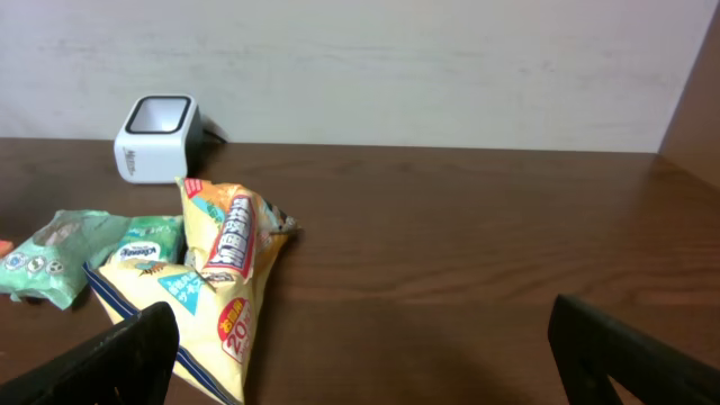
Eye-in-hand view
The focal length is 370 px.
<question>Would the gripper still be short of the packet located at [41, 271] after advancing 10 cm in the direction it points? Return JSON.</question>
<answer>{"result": true}</answer>
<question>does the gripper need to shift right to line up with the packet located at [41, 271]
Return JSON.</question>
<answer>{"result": false}</answer>
